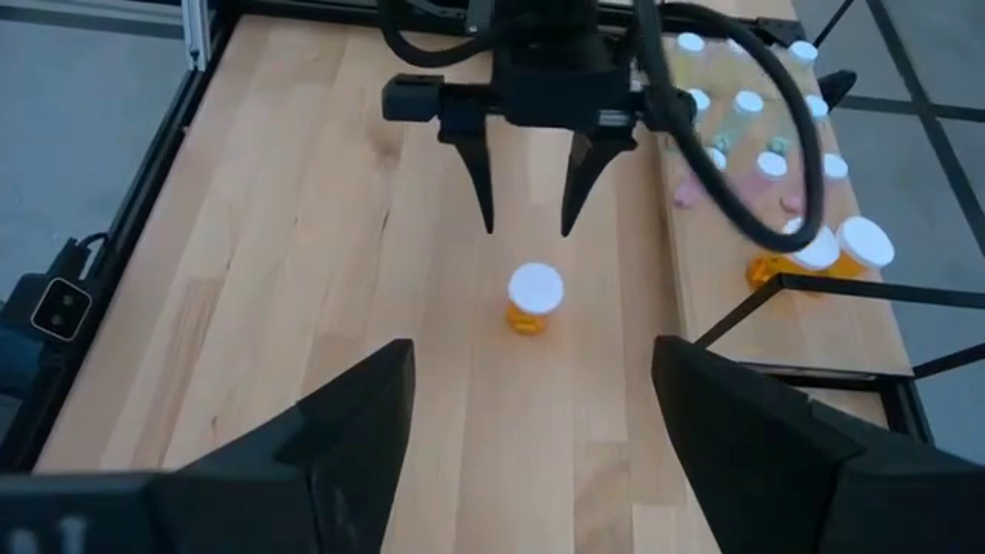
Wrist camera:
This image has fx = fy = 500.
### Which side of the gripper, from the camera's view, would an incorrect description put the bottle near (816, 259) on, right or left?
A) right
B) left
B) left

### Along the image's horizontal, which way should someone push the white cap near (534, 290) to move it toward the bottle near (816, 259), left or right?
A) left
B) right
B) right

